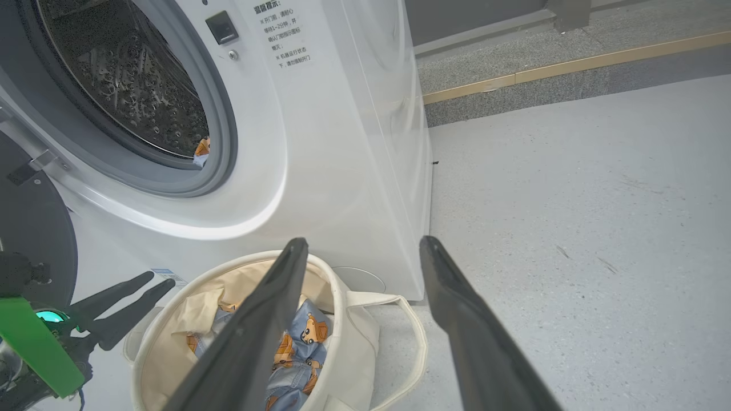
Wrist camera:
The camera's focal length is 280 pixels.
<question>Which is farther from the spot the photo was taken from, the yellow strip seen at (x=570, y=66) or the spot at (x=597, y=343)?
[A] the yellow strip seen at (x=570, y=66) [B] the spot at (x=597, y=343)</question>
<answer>[A] the yellow strip seen at (x=570, y=66)</answer>
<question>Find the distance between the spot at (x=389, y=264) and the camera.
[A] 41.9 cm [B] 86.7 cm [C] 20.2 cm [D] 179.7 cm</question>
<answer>[A] 41.9 cm</answer>
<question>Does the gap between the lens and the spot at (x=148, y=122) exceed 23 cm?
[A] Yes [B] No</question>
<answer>[A] Yes</answer>
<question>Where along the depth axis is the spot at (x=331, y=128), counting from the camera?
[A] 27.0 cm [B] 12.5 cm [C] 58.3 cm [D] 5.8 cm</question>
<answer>[A] 27.0 cm</answer>
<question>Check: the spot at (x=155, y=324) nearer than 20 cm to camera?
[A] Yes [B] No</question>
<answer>[B] No</answer>
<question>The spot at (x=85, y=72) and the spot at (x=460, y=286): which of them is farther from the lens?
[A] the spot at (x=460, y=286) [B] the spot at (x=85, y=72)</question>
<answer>[B] the spot at (x=85, y=72)</answer>
